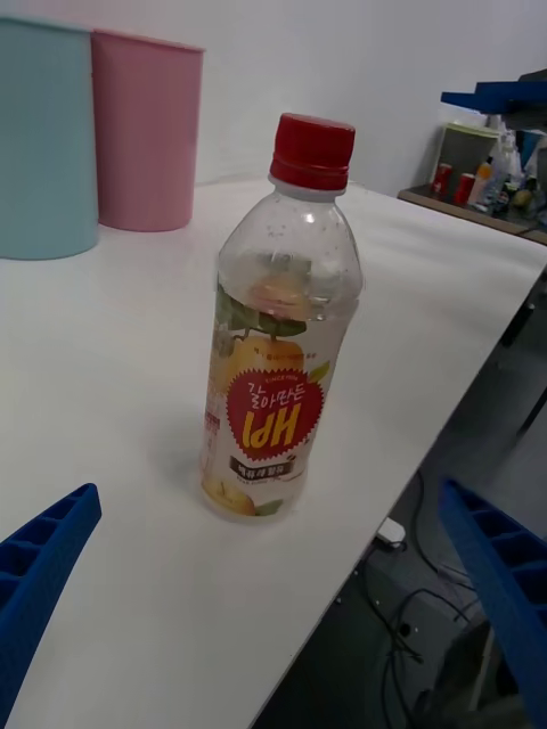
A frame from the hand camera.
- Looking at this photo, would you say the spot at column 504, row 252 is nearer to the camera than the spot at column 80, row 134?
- no
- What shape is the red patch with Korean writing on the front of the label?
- Roughly a heart
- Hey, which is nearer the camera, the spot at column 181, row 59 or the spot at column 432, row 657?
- the spot at column 181, row 59
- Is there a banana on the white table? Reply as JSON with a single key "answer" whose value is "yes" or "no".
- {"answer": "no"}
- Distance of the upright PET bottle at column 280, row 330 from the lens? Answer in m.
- roughly 0.185 meters
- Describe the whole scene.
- A clear plastic drink bottle with a red cap and a fruit-themed label stands on a white table, with a light teal container and a pink container behind it. Blue gripper fingers show at the left and right edges of the view. Beyond the table are a dark floor with cables and a cluttered surface holding bottles and cans.
